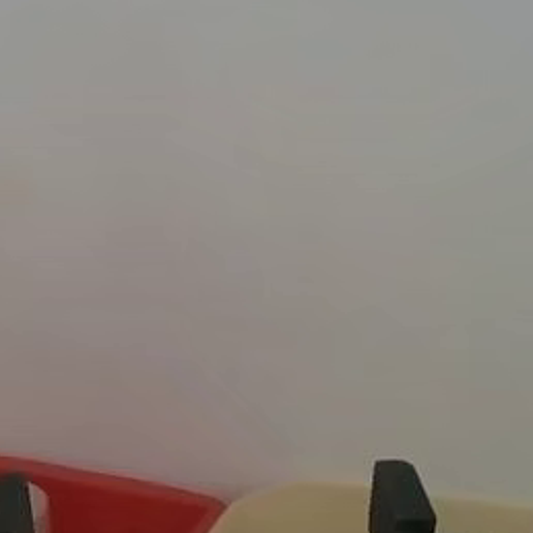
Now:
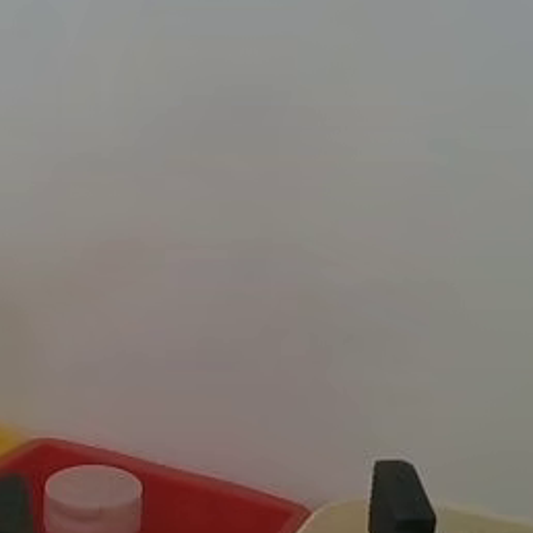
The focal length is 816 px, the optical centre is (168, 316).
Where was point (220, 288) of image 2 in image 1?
[114, 280]
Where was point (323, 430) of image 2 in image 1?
[235, 419]
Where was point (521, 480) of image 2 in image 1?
[438, 452]
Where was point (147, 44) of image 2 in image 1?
[9, 26]
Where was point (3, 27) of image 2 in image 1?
out of view
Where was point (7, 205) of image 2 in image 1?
out of view
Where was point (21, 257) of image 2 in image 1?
out of view
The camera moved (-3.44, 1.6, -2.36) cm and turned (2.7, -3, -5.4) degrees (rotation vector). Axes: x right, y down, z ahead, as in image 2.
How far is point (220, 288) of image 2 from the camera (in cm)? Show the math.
Match in image 1: (114, 280)
Lens distortion: small
Corrected for the turn = (114, 280) rotated by (-2.7, 3, 5.4) degrees = (159, 316)
Shift in x = 159 - 220 = -61 px
Pixels from centre = 159 - 168 = -9 px
Depth = (focal length * move right - pixels from centre * move ahead) / shift = (816 * (-3.44) - (-9) * (-2.36)) / (-61) = (-2807.04 - 21.24) / (-61) = -2828.28 / (-61) = 46.4 cm
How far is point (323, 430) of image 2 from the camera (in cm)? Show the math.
Match in image 1: (235, 419)
Lens distortion: small
Corrected for the turn = (235, 419) rotated by (-2.7, 3, 5.4) degrees = (267, 467)
Shift in x = 267 - 323 = -56 px
Pixels from centre = 267 - 168 = 99 px
Depth = (focal length * move right - pixels from centre * move ahead) / shift = (816 * (-3.44) - 99 * (-2.36)) / (-56) = (-2807.04 - (-233.64)) / (-56) = -2573.4 / (-56) = 46.0 cm
